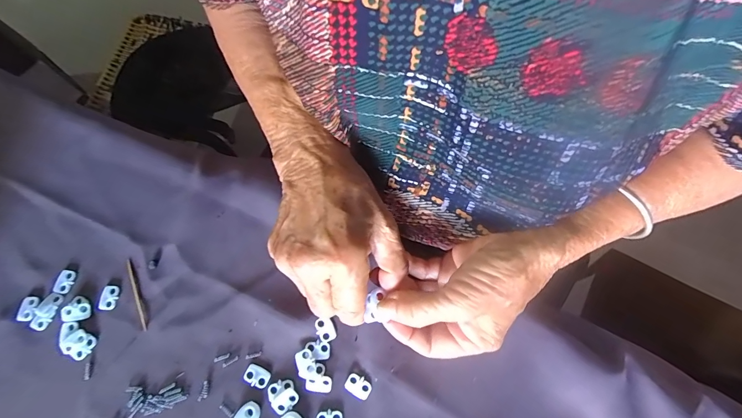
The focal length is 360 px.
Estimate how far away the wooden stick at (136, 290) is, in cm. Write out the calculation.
Edge pixels: (128, 259), (146, 330)
Actual span ≈ 5.9 cm
Span in pixels = √((146 - 128)² + (330 - 259)²) = 73 px
Depth = focal length × actual span / span in pixels = 360 × 5.9 / 73 = 29.1 cm
